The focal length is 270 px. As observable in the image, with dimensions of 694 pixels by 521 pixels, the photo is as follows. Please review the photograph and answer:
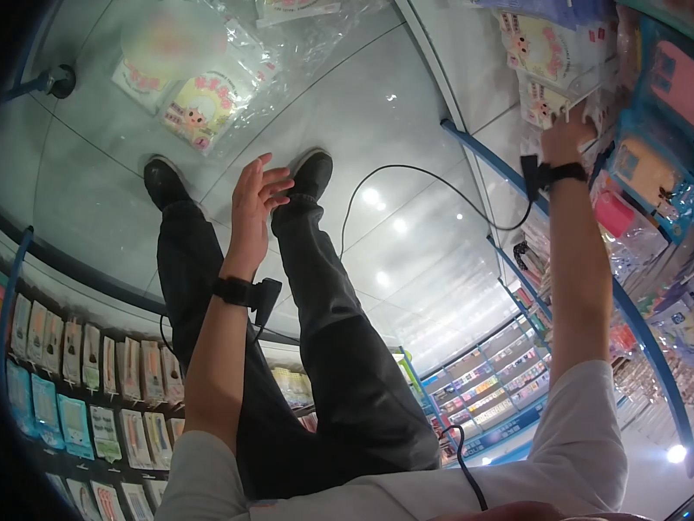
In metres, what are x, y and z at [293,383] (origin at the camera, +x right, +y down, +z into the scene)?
(-0.312, 0.677, 1.354)

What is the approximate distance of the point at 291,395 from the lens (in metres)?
1.287

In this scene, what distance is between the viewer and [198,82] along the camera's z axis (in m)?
0.397

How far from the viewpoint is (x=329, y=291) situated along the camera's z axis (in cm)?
51.5

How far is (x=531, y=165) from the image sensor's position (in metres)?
0.294

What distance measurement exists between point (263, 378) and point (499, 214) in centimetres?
119.5

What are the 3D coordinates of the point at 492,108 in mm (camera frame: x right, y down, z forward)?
(431, -461, 625)

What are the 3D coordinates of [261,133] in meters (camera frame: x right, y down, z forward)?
(-0.231, -0.321, 0.614)

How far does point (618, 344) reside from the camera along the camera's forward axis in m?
0.625

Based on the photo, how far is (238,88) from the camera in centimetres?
45.4

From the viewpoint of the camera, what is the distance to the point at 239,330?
0.353 meters

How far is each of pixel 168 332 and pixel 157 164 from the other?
0.413 m

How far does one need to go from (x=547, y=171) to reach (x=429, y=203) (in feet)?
2.779

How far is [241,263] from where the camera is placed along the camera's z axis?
1.153ft

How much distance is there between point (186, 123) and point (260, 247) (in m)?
0.375

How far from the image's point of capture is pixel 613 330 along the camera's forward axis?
684mm

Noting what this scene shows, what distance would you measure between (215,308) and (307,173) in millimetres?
502

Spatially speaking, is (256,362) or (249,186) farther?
(256,362)

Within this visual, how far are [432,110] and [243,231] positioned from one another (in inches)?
28.21
